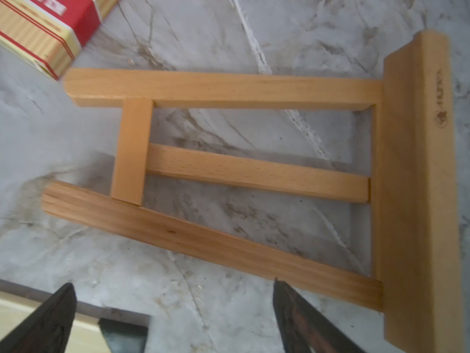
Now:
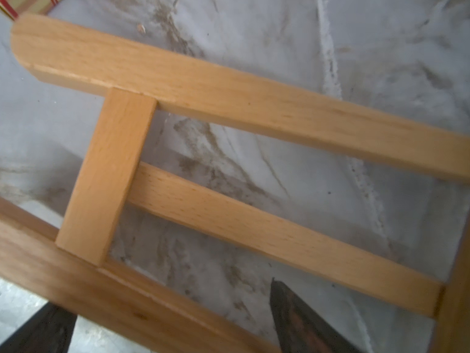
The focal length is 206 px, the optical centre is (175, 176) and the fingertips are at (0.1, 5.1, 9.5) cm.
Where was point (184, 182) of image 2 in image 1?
[180, 149]
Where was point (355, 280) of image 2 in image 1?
[309, 187]
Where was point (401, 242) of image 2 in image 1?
[340, 161]
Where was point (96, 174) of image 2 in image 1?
[126, 150]
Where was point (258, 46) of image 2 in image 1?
[209, 55]
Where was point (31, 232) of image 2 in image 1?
[94, 193]
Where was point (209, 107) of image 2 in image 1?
[185, 96]
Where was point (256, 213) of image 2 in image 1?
[232, 158]
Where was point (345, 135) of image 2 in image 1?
[273, 94]
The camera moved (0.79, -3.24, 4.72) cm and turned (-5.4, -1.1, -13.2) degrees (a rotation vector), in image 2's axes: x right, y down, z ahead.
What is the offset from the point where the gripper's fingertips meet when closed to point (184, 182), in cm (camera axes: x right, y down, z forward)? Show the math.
Same point in image 1: (180, 149)
Lens distortion: small
Without the rotation = (180, 149) rotated by (5.4, 1.1, 13.2) degrees = (192, 131)
Shift in y = 131 − 182 = -51 px
Pixels from centre = 131 − 176 = -45 px
Depth = (focal length × move down − pixels from centre × move ahead) ÷ shift = (206 × (-3.24) − (-45) × 4.72) ÷ (-51) = (-667.44 − (-212.4)) ÷ (-51) = -455.04 ÷ (-51) = 8.9 cm
Right of the camera = (x − centre x) × depth ÷ focal length = (184 − 175) × 8.9 ÷ 206 = 0.4 cm
Down from the camera = (y − centre y) × depth ÷ focal length = (182 − 176) × 8.9 ÷ 206 = 0.3 cm
From the fingertips = (right, down, depth) − fingertips = (0.4, 0.3, 8.9) − (0.1, 5.1, 9.5) = (0.3, -4.8, -0.6) cm
Is that point where the fingertips would close? no
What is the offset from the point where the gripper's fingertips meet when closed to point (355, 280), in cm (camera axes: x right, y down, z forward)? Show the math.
Same point in image 1: (309, 187)
Lens distortion: small
Without the rotation = (309, 187) rotated by (5.4, 1.1, 13.2) degrees = (310, 199)
Shift in y = 199 − 280 = -81 px
Pixels from centre = 199 − 176 = 23 px
Depth = (focal length × move down − pixels from centre × move ahead) ÷ shift = (206 × (-3.24) − 23 × 4.72) ÷ (-81) = (-667.44 − 108.56) ÷ (-81) = -776 ÷ (-81) = 9.6 cm
Right of the camera ≈ 8.4 cm
Down from the camera ≈ 4.5 cm
From the fingertips = (right, down, depth) − fingertips = (8.4, 4.5, 9.6) − (0.1, 5.1, 9.5) = (8.3, -0.6, 0.1) cm
Is that point where the fingertips would close? no
